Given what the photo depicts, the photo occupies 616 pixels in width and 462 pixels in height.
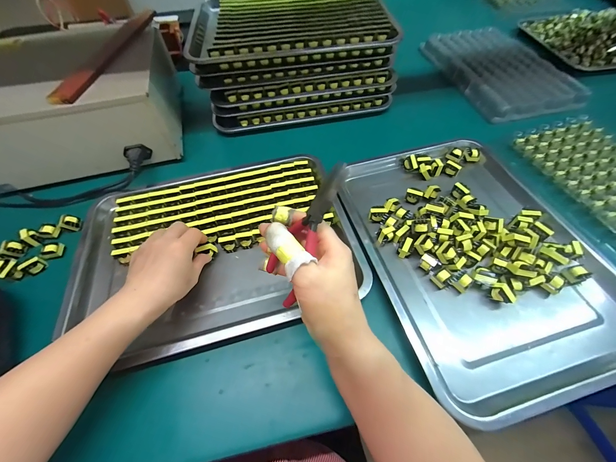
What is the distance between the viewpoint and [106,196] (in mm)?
436

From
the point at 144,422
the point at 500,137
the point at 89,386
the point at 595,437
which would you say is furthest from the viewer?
the point at 595,437

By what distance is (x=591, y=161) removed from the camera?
444mm

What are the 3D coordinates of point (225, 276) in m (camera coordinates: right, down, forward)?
(-0.117, 0.064, 0.366)

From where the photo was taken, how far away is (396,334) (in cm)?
32.6

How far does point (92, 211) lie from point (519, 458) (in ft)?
4.674

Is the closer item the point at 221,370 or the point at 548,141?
the point at 221,370

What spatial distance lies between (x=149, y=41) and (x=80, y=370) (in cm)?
56.3

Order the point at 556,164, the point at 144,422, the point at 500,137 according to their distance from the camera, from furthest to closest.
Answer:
1. the point at 500,137
2. the point at 556,164
3. the point at 144,422

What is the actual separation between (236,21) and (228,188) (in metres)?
0.341

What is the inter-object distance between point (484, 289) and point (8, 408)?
491mm

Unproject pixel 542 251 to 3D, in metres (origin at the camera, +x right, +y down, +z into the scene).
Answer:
(0.311, 0.027, 0.344)

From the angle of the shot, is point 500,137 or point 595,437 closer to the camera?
point 500,137

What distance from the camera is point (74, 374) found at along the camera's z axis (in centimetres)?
23.3

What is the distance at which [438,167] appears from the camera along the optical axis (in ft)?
1.464

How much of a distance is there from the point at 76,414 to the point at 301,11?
0.708m

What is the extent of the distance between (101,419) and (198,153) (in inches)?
16.95

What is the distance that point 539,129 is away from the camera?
0.491 m

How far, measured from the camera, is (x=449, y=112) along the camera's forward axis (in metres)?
0.569

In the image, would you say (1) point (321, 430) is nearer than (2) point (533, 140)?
Yes

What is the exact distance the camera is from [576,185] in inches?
16.33

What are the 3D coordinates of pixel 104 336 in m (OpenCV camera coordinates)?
(-0.193, 0.100, 0.246)

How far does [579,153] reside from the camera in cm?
45.7
